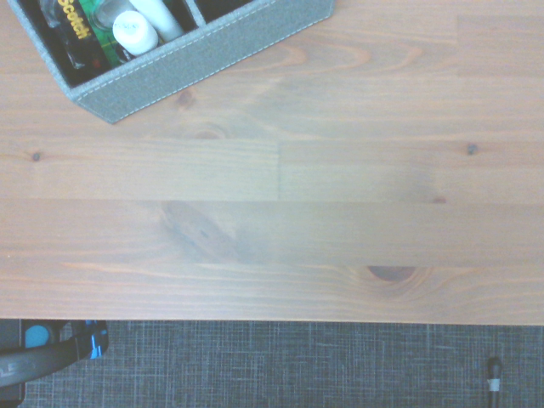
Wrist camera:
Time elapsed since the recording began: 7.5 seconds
Operator: need distance the spot seen at (204, 52) to the surface at (261, 116)
Robot: 0.066 metres
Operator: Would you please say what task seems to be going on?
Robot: No clear task is visible
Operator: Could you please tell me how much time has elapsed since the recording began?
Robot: 7.5 seconds
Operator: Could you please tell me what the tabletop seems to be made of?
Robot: Wood
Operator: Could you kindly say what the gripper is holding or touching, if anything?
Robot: Nothing that can be seen
Operator: Say the depth of the spot seen at (204, 52).
Robot: The spot seen at (204, 52) sits about 0.329 metres away.
